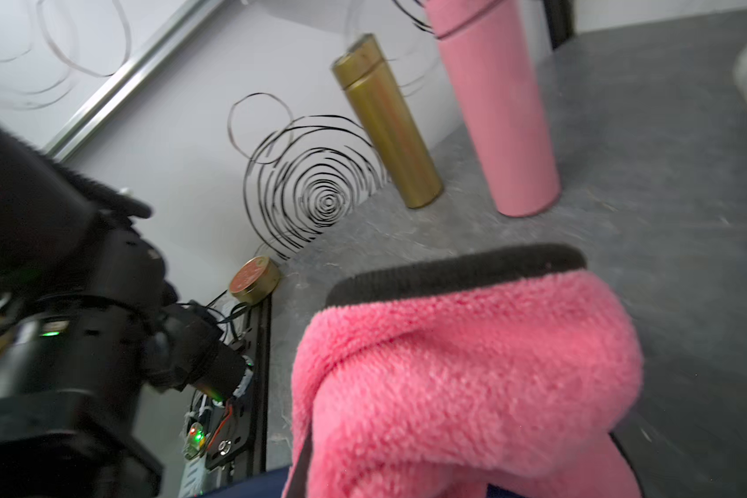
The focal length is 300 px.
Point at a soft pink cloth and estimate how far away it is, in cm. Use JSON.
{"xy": [452, 392], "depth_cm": 5.6}
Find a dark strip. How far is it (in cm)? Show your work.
Pixel: (422, 280)
Edges: (327, 297), (580, 252)
Size in pixels = √((580 − 327)² + (297 − 252)²) = 257 px
Physical size ≈ 5.4 cm
Depth = focal length × physical size / size in pixels = 300 × 5.4 / 257 = 6.3 cm
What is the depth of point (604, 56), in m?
0.44
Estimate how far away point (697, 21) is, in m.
0.37
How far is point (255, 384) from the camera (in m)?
0.41
